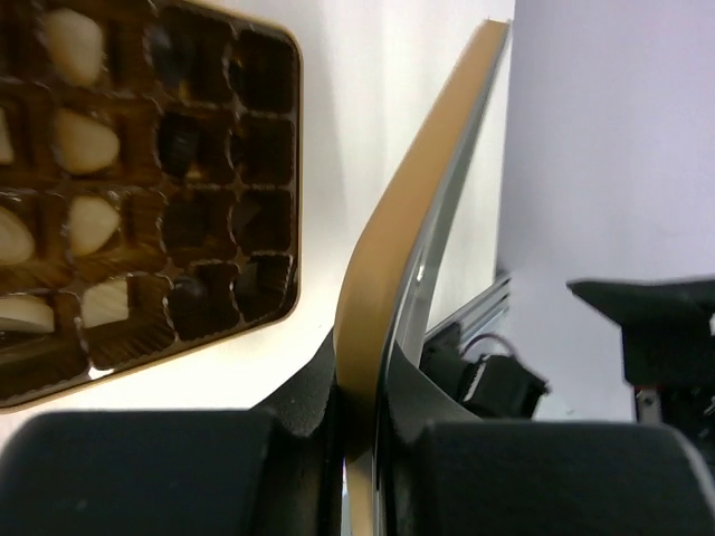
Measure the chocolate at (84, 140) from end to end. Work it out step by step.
Physical size ≈ 2.7 cm
Endpoints: (74, 173), (92, 119)
Size in pixels = √((92 − 74)² + (173 − 119)²) = 57 px
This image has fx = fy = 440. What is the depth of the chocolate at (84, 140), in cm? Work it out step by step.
Depth = focal length × physical size ÷ size in pixels = 440 × 2.7 ÷ 57 = 20.8 cm
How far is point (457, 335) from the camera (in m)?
0.671
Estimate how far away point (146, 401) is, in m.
0.290
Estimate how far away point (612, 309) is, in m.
0.271
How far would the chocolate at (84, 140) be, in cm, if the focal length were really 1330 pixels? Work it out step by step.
Depth = focal length × physical size ÷ size in pixels = 1330 × 2.7 ÷ 57 = 63.0 cm
